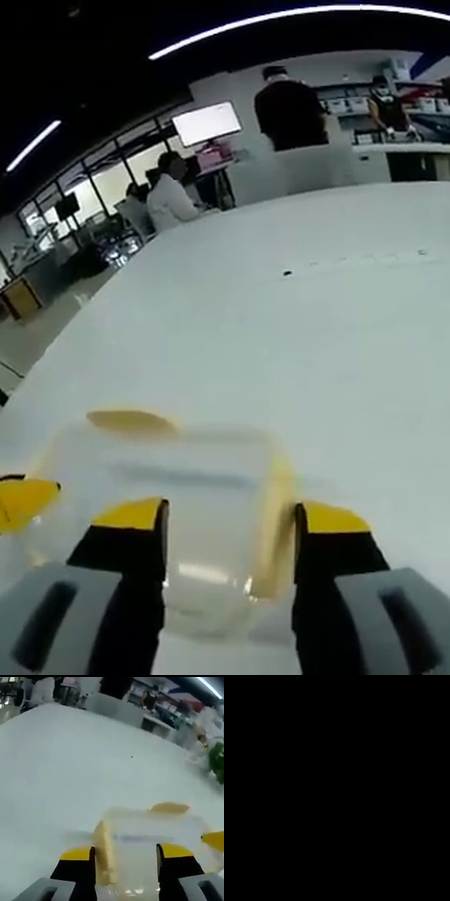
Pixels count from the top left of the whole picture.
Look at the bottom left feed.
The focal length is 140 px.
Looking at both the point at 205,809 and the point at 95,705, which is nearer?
the point at 205,809

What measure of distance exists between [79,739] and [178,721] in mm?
4459

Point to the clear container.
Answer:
(152, 850)

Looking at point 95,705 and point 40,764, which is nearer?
point 40,764

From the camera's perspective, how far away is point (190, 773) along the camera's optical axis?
0.587 metres

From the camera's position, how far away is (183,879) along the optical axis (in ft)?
0.187

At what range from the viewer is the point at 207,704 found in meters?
3.522

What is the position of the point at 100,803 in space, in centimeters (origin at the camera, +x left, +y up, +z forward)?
(2.1, -2.6, 25.0)

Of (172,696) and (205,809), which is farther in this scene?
(172,696)

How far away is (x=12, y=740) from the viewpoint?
301mm

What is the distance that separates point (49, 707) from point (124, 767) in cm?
67.5

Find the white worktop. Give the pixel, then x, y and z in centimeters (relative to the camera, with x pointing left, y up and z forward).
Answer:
[37, 795], at (12.7, -1.2, 21.1)

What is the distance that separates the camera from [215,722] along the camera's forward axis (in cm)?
108.2

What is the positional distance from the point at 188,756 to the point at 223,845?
3.072 ft

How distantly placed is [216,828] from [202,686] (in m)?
5.019

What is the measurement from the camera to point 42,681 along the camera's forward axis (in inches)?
47.29

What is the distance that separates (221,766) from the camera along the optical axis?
536mm

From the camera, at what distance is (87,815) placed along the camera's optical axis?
219 millimetres

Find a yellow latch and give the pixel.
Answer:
[102, 850]

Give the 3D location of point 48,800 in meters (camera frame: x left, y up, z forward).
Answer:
(0.107, -0.019, 0.213)
